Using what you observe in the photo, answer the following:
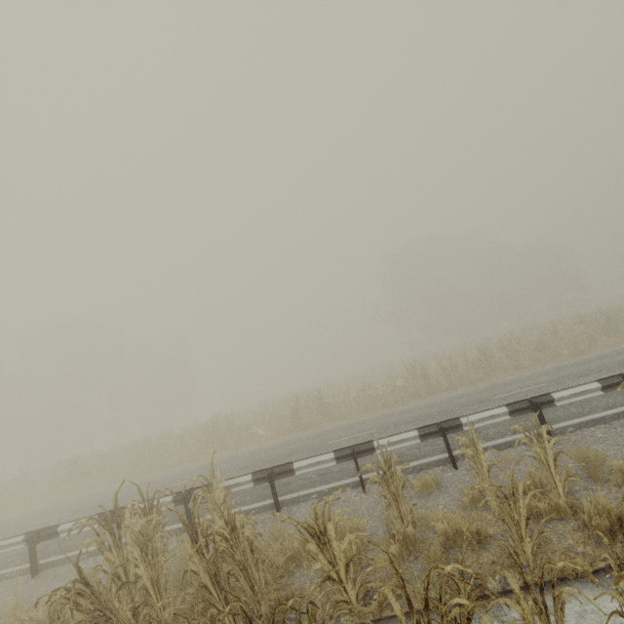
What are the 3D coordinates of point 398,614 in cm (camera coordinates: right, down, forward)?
(73, 256, 263)

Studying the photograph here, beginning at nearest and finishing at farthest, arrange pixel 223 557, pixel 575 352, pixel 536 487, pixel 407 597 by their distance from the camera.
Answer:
pixel 407 597
pixel 223 557
pixel 536 487
pixel 575 352

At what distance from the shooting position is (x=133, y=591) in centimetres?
446

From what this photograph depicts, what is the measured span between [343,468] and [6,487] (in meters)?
23.0

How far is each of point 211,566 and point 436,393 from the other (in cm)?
1456

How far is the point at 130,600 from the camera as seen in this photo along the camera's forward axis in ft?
14.5

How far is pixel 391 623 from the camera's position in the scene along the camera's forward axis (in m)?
3.67

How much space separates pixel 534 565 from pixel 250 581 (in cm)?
357

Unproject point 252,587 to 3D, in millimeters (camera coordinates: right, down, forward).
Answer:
(-797, 3662, 4148)

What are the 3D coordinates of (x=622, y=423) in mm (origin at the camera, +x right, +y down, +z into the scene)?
(6458, 2322, 6488)

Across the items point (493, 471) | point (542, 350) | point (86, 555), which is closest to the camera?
point (493, 471)

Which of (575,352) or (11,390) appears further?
(11,390)

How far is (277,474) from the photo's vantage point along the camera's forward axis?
730cm

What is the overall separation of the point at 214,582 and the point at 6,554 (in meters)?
9.93

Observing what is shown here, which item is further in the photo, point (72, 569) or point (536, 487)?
point (72, 569)

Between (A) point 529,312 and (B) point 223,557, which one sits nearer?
(B) point 223,557
